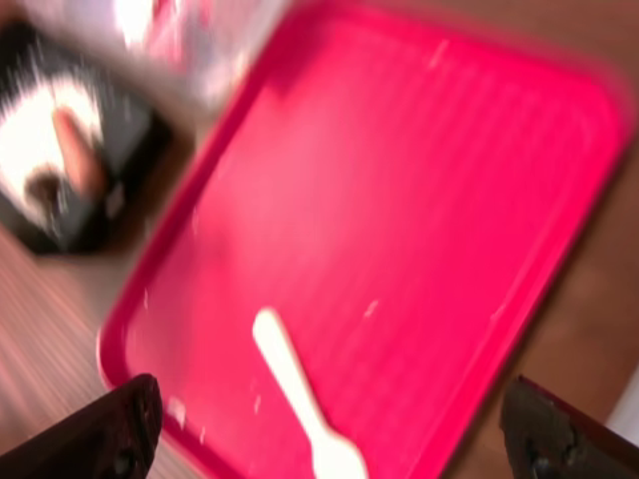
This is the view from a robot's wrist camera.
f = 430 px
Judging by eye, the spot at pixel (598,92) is 313 millimeters from the camera.
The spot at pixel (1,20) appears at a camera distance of 539 millimeters.
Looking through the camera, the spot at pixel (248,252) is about 378 millimeters away.
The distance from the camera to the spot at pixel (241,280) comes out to 375 millimeters.
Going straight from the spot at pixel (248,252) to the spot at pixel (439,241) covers 162 millimeters.
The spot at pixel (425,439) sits 307 millimeters from the camera.
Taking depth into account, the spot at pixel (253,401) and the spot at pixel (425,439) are 137 millimeters apart.
